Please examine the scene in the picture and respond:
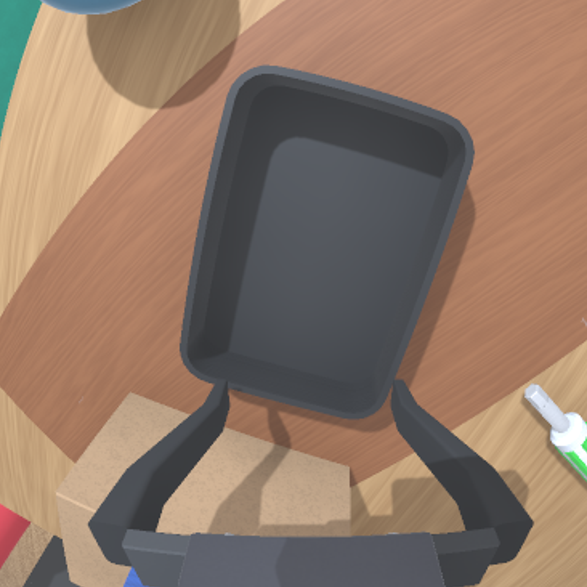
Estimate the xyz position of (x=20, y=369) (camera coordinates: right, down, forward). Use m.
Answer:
(-0.163, 0.040, 0.210)

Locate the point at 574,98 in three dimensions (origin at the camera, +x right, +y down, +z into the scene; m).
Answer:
(0.115, -0.086, 0.136)

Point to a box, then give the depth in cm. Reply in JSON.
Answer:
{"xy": [207, 499], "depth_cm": 15.7}

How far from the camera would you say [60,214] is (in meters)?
0.177

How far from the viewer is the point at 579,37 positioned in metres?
0.126

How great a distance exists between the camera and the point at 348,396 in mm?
174

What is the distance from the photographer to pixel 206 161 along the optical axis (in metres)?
0.164

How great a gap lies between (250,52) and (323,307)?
0.110 m

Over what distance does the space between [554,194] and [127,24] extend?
19.5 centimetres

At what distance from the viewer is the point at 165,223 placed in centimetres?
17.4

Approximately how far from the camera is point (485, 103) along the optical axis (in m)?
0.143

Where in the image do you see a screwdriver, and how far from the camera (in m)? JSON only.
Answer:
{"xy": [581, 446], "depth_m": 0.164}

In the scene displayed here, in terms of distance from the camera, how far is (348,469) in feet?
0.662

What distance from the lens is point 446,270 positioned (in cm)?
16.7

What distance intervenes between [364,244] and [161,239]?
87 mm

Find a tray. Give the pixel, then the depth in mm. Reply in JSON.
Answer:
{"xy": [319, 239], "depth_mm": 166}
